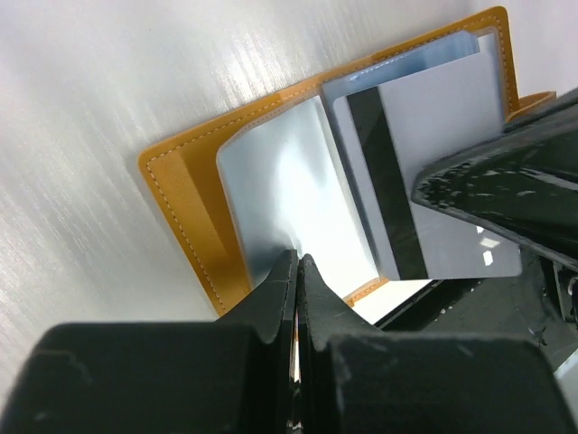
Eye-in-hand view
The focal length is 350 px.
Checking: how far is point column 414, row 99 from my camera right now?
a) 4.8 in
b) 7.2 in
a)
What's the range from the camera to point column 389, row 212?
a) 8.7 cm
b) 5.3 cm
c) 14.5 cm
c)
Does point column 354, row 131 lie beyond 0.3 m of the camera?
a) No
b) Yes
a)
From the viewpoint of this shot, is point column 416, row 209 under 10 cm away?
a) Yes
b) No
b)
